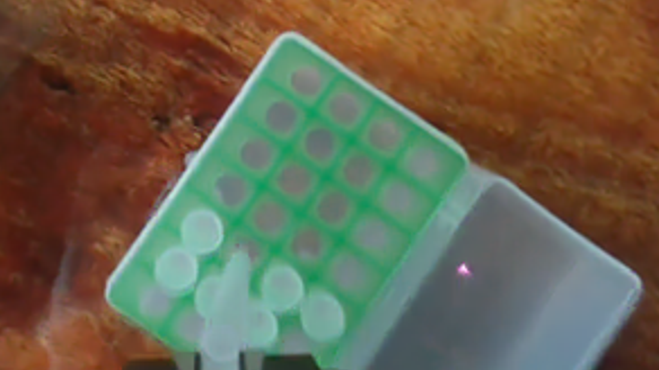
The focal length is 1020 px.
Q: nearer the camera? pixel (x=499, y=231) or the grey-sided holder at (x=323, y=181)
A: Pretty sure it's the grey-sided holder at (x=323, y=181).
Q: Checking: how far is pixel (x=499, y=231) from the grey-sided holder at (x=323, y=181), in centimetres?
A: The distance is about 11.5 cm.
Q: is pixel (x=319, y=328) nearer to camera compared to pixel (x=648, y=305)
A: Yes.
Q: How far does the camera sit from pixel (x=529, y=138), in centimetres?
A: Approximately 52.3 cm.
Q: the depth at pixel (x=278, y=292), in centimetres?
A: I'd estimate 37.6 cm.
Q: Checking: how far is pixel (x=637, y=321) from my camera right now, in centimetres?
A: About 53.5 cm from the camera.
